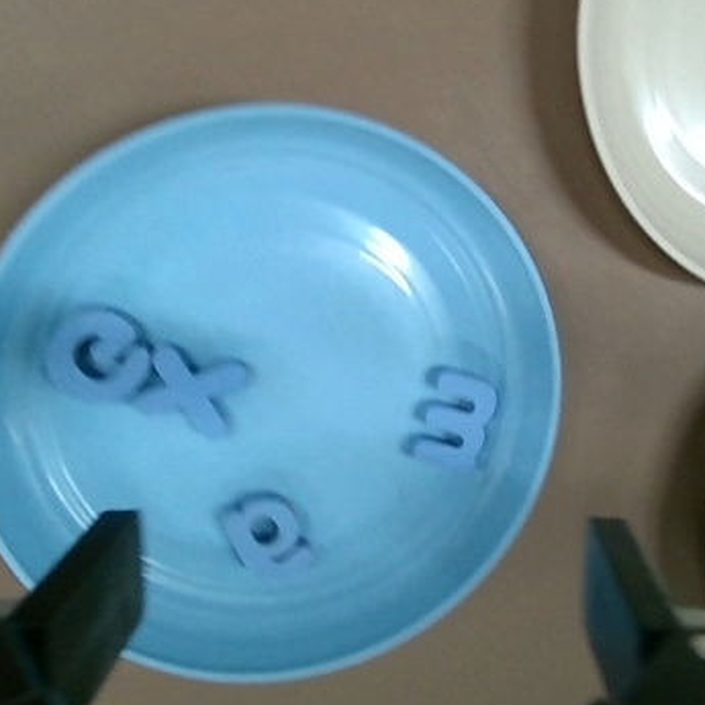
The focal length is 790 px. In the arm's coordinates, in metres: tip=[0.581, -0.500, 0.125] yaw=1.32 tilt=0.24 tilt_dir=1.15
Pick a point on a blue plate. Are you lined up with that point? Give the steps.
Blue plate: at (330, 442)
Where the gripper would land: (305, 389)
Gap right in the image ≈ 0.009 m
Gap up in the image ≈ -0.022 m
Image right, in the arm's axes = (cos(yaw), sin(yaw)) = (cos(1.32), sin(1.32)) = (0.248, 0.969)
Image up, in the arm's axes = (-sin(yaw), cos(yaw)) = (-0.969, 0.248)
Move = gap right × image right + gap up × image up = 0.009 × (0.248, 0.969) + (-0.022) × (-0.969, 0.248) = (0.024, 0.003) m
New position = tip + move = (0.581, -0.500) + (0.024, 0.003) = (0.605, -0.497) m
Length of the move = √(0.024² + 0.003²) = 0.024 m
Lined up (within 0.02 m)? 0.024 ≥ 0.02, so no
